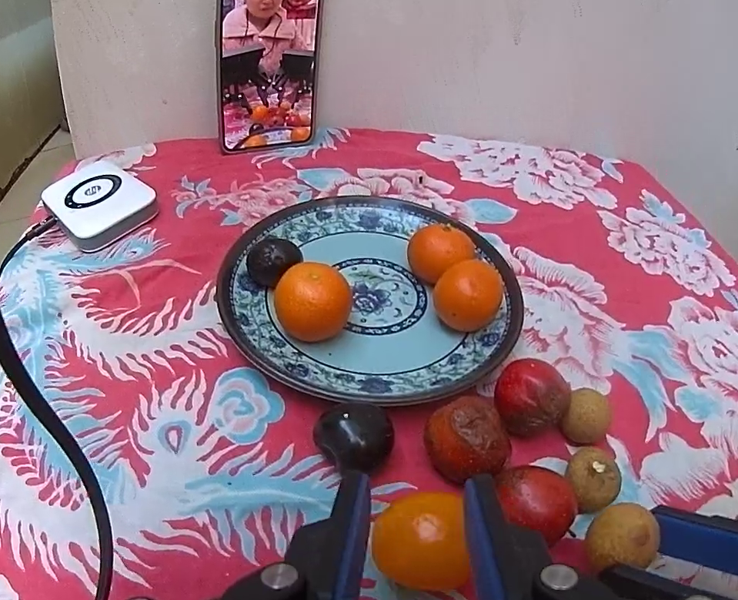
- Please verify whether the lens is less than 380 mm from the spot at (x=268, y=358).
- yep
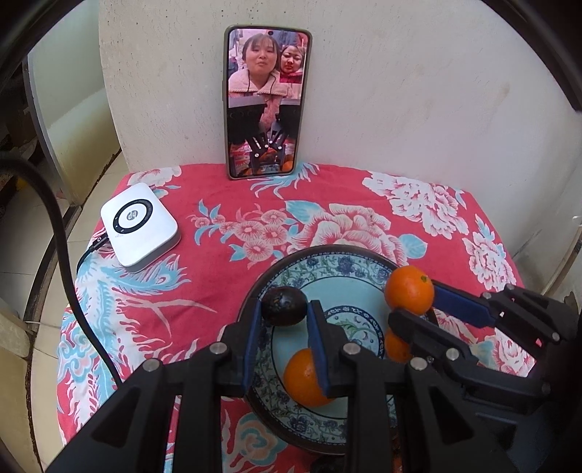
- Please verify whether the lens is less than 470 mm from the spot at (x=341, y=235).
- yep
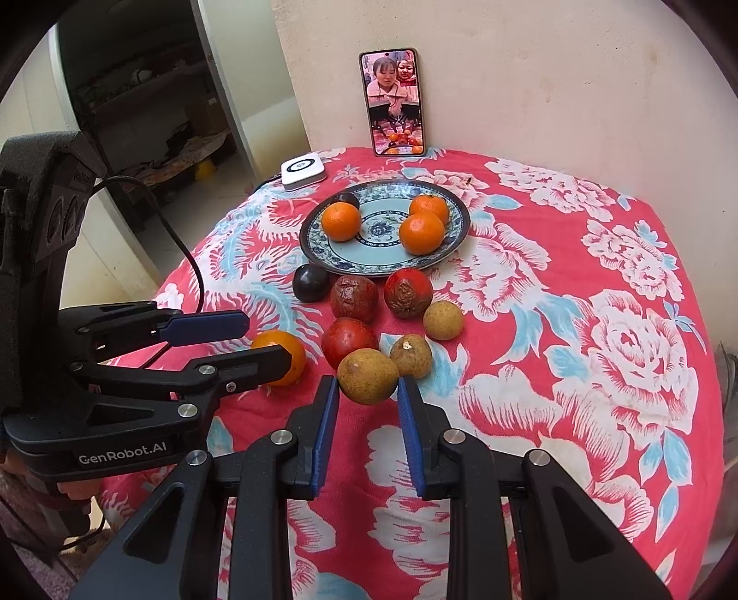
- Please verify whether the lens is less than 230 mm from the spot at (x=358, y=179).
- nope
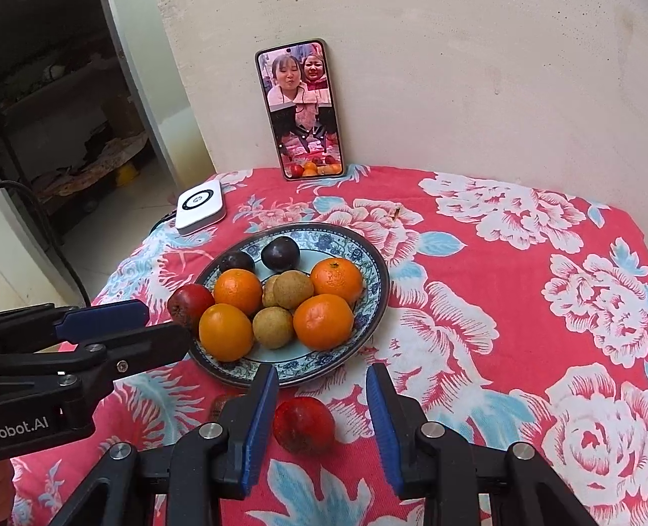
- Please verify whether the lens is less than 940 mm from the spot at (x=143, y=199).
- nope
